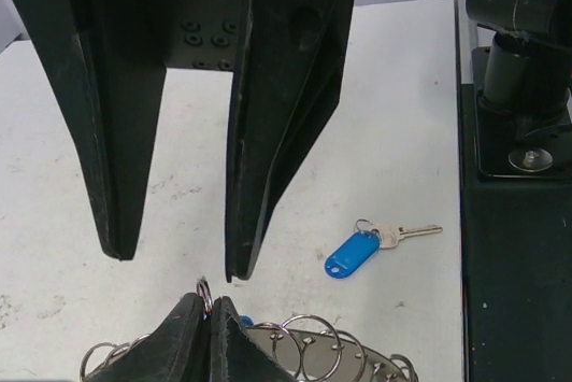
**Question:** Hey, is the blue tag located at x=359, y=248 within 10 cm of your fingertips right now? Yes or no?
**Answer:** no

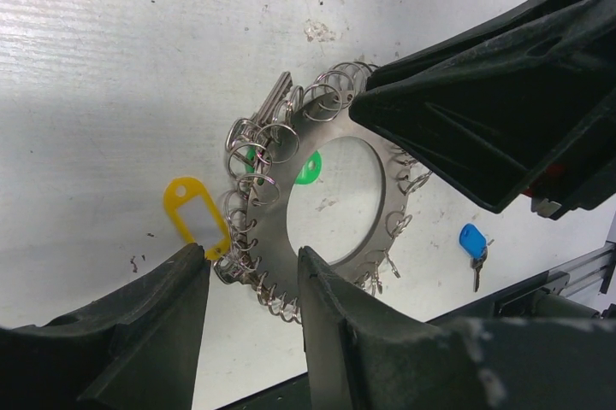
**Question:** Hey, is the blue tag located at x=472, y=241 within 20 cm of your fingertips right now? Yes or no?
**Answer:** no

